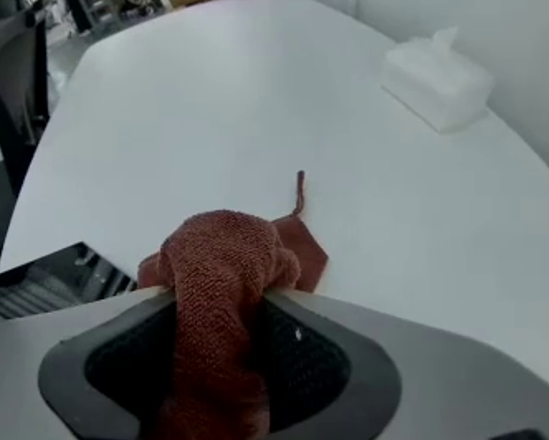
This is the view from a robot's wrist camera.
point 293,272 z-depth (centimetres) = 11.8
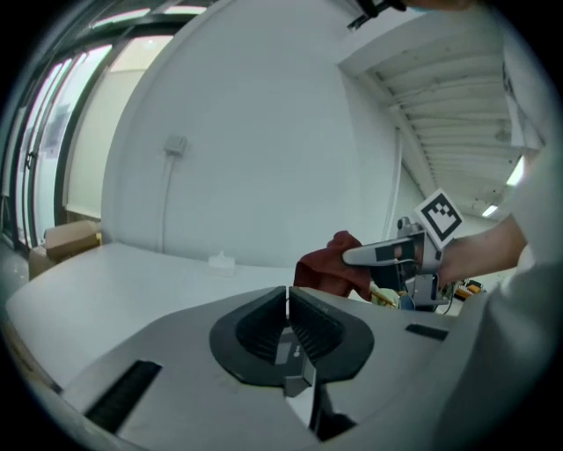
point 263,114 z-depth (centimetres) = 58.2
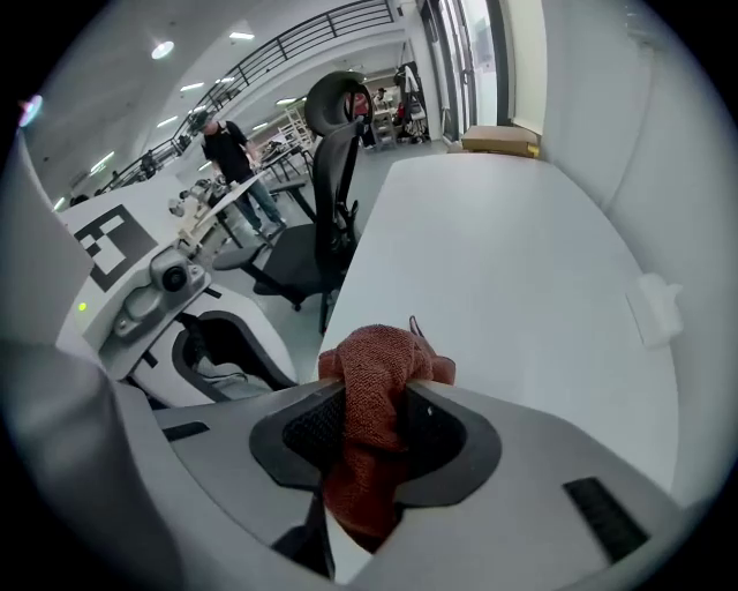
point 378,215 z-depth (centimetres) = 35.3
